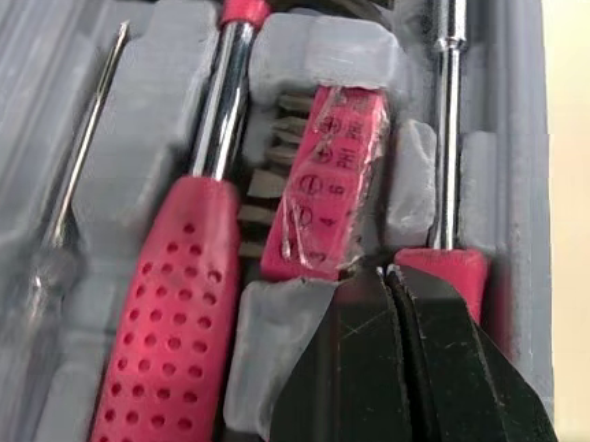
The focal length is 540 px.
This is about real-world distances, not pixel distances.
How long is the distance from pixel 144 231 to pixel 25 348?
0.03m

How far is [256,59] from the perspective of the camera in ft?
0.42

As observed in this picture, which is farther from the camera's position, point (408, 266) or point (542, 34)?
point (542, 34)

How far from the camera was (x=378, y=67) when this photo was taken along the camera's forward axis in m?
0.12

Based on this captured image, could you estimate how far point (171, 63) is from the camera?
0.422 feet

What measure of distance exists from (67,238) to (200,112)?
4.0 cm

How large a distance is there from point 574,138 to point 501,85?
0.091ft

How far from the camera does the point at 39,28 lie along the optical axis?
0.424 feet

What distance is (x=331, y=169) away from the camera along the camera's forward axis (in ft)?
0.38

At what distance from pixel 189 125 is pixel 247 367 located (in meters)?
0.06

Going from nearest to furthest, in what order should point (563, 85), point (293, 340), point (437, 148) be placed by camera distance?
point (293, 340)
point (437, 148)
point (563, 85)

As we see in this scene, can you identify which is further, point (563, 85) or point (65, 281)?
point (563, 85)

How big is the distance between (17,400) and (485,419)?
85mm

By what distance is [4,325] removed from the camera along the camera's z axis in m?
0.11

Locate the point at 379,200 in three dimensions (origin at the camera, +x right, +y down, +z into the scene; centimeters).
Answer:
(1.8, -0.4, 11.6)

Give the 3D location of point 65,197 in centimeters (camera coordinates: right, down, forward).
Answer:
(-4.8, -0.5, 11.6)

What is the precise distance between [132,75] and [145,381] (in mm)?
69

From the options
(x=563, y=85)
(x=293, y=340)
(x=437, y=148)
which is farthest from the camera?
(x=563, y=85)

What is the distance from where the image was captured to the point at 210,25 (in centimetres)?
13.4

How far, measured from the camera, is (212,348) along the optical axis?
0.10m

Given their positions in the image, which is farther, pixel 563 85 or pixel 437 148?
pixel 563 85

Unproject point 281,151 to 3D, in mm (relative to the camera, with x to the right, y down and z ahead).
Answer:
(-3, -15, 122)

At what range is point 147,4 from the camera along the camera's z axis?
0.14 metres
